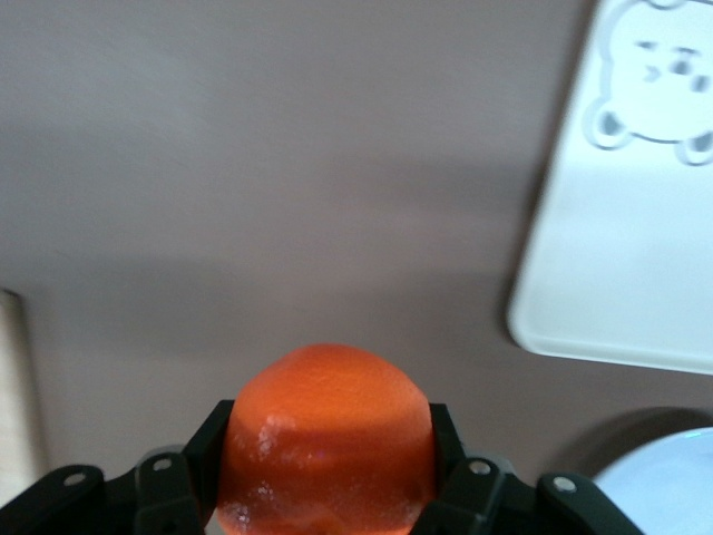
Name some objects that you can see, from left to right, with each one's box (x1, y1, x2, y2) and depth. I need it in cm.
white tray: [509, 0, 713, 373], 32.2 cm
white plate: [595, 428, 713, 535], 37.8 cm

